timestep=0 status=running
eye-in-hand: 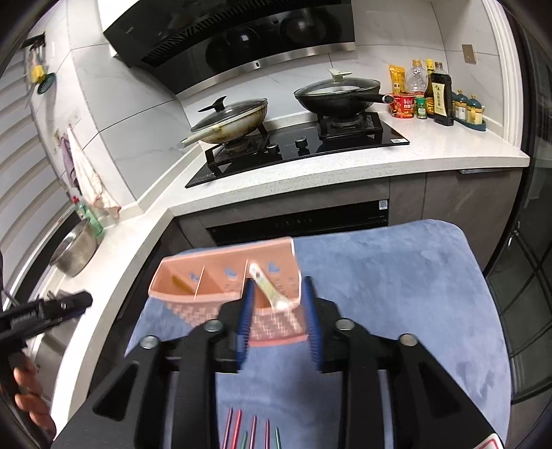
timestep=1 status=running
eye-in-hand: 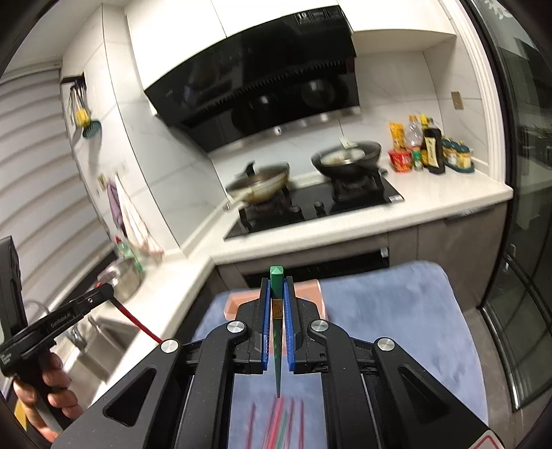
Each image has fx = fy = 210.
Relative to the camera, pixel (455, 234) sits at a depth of 61.4cm.
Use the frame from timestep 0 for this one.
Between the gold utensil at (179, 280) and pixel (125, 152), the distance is 62.9cm.
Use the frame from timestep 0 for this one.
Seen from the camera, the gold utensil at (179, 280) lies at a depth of 28.4cm.
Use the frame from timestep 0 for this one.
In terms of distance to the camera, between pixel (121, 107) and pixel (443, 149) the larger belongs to pixel (121, 107).
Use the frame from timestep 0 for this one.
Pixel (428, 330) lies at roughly 21.9cm from the camera.
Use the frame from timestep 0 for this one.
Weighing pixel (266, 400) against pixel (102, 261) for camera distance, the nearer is pixel (266, 400).
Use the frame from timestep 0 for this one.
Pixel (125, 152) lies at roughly 59.3cm from the camera.
